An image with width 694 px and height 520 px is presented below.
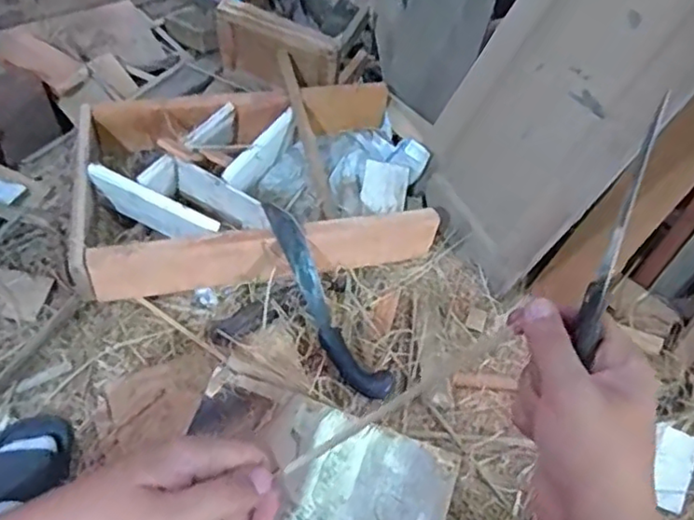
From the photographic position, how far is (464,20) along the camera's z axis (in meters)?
1.27

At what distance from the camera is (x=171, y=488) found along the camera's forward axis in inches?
12.47

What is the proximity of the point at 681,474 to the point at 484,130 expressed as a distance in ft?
2.10

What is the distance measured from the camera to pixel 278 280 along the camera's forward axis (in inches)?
41.76

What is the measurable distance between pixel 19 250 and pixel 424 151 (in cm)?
76.7

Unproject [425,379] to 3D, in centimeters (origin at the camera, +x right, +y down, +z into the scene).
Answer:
(12.8, 19.4, 100.4)

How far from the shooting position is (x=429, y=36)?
1314mm

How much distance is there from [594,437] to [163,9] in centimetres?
158.1

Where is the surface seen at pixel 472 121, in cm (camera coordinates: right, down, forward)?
(23.2, -25.7, 115.0)

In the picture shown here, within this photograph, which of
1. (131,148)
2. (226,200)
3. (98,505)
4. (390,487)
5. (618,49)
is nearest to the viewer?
(98,505)

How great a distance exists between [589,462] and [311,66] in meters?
1.12

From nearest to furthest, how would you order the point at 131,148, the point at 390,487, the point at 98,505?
1. the point at 98,505
2. the point at 390,487
3. the point at 131,148

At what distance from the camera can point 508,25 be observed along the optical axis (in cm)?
107.7

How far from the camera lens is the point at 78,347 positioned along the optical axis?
38.96 inches

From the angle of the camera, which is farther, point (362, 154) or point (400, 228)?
point (362, 154)

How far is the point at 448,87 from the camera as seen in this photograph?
51.86 inches

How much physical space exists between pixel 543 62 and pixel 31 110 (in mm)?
992

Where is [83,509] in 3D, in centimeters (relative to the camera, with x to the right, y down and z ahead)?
(-13.0, 12.3, 30.5)

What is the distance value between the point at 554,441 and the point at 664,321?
0.84 meters

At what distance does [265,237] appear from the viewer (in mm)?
1030

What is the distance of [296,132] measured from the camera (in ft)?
4.12

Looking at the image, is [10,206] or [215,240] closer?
[215,240]

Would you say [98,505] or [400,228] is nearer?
[98,505]
